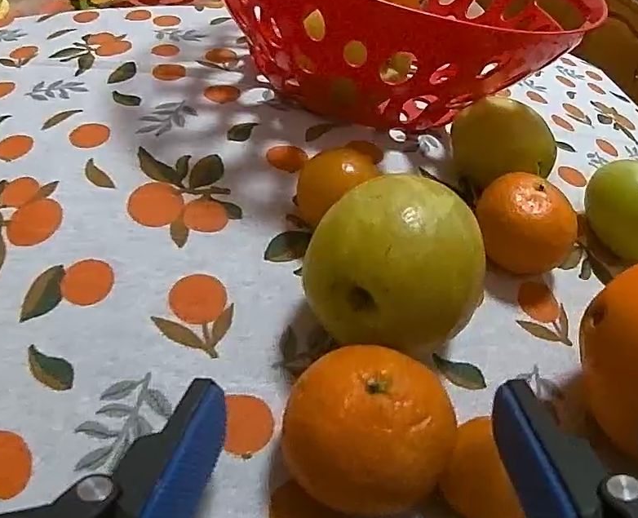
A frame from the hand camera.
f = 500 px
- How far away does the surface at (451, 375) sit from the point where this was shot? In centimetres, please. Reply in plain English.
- Estimated at 16.9 centimetres.
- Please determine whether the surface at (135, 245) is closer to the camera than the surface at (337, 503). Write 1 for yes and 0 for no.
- 0
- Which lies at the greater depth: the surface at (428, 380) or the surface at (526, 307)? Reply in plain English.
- The surface at (526, 307) is the more distant one.
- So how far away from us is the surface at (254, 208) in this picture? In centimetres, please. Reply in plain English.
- About 20.9 centimetres from the camera.
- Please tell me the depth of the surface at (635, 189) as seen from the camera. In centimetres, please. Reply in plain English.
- Somewhere near 20.7 centimetres.
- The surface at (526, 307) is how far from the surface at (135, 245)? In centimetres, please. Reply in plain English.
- ~15.9 centimetres
